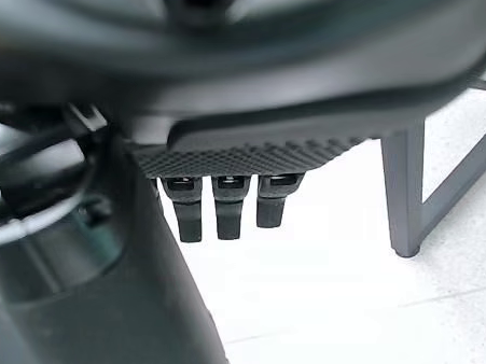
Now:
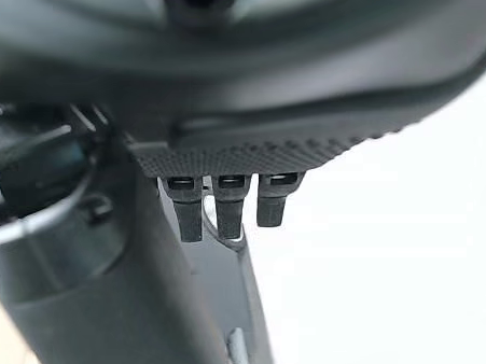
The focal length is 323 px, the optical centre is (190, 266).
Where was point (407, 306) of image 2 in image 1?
[267, 300]
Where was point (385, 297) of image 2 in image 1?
[251, 289]
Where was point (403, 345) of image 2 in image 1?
[255, 335]
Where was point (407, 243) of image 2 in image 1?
[282, 242]
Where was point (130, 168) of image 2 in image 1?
on the gripper
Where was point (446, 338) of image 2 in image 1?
[291, 334]
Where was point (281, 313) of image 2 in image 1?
hidden
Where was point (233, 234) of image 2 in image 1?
on the gripper
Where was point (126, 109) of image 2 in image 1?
on the gripper
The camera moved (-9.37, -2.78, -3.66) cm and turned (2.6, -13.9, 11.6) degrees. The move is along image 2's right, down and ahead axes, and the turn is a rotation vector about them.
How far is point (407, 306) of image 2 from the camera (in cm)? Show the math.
In image 1: (267, 300)
Lens distortion: small
Corrected for the turn = (267, 300) rotated by (-2.6, 13.9, -11.6) degrees = (365, 293)
Parallax in x = 365 - 407 = -42 px
Pixels from centre = 365 - 190 = 175 px
Depth = (focal length * move right - pixels from centre * move ahead) / parallax = (323 * (-9.37) - 175 * (-3.66)) / (-42) = (-3026.51 - (-640.5)) / (-42) = -2386.01 / (-42) = 56.8 cm
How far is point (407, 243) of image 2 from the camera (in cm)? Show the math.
In image 1: (282, 242)
Lens distortion: small
Corrected for the turn = (282, 242) rotated by (-2.6, 13.9, -11.6) degrees = (368, 227)
Parallax in x = 368 - 407 = -39 px
Pixels from centre = 368 - 190 = 178 px
Depth = (focal length * move right - pixels from centre * move ahead) / parallax = (323 * (-9.37) - 178 * (-3.66)) / (-39) = (-3026.51 - (-651.48)) / (-39) = -2375.03 / (-39) = 60.9 cm
